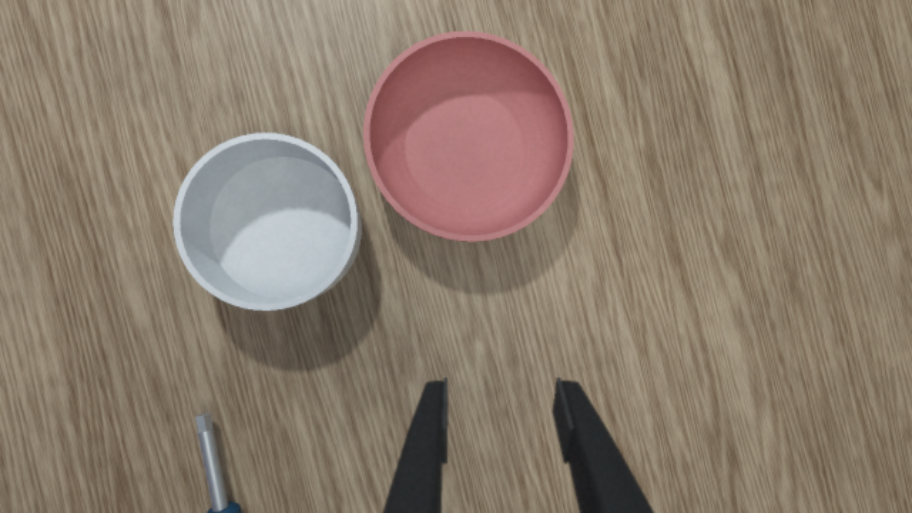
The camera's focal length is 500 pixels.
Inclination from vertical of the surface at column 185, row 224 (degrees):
2°
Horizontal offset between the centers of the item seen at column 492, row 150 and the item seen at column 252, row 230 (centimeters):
13.4 centimeters
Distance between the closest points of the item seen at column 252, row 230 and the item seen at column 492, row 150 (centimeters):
1.5 centimeters
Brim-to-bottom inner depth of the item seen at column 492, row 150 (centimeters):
3.3 centimeters
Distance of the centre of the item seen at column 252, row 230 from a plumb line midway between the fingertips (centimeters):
11.9 centimeters
